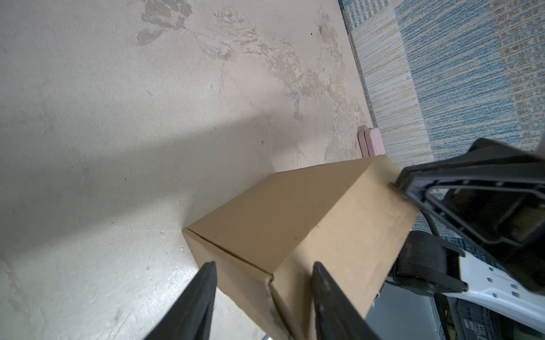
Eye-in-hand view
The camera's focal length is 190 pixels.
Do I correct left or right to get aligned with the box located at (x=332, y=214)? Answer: right
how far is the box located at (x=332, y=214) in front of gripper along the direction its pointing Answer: 3.2 centimetres
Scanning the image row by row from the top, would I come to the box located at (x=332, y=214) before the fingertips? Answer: yes
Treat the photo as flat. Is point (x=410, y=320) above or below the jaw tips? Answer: below
